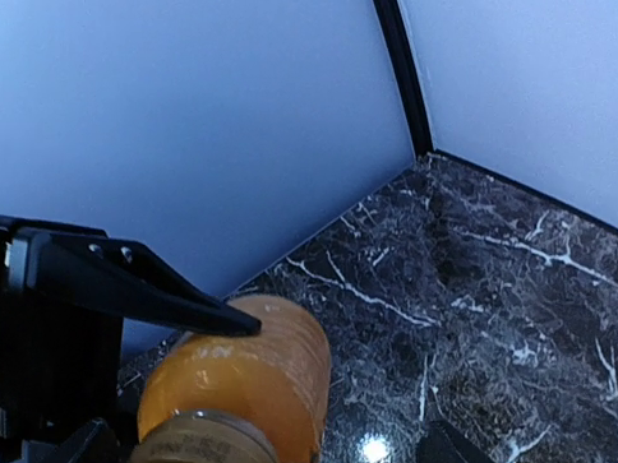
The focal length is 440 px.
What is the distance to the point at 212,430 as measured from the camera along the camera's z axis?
102 mm

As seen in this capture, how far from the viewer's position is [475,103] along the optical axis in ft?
2.23

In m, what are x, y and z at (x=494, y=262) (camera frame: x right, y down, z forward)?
(0.260, 0.043, 0.575)

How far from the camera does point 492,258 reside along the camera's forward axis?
0.58 meters

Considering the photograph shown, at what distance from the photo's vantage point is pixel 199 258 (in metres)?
0.70

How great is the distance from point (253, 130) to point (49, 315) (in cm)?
55.6

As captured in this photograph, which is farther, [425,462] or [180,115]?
[180,115]

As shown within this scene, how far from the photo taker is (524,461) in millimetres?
370

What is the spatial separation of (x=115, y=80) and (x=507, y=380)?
610 millimetres

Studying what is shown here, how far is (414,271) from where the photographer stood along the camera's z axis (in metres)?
0.61

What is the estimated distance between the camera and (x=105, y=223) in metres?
0.59

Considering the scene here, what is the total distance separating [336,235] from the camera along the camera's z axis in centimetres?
72.6

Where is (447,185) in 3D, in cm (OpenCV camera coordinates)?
(23.9, -7.8, 72.7)

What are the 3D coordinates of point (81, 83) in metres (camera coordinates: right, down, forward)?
(-0.294, -0.194, 0.493)

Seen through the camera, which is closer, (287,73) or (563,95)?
(563,95)

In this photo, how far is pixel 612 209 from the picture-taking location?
544 mm

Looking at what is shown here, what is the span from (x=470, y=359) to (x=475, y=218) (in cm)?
24.7

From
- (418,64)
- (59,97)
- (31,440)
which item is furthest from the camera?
(418,64)

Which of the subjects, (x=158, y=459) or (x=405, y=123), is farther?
(x=405, y=123)

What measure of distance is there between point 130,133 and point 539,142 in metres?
0.60

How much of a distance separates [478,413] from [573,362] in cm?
12.8

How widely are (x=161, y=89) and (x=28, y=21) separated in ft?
0.68

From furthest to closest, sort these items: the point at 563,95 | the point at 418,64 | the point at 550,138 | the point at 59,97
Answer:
the point at 418,64 > the point at 550,138 > the point at 563,95 > the point at 59,97
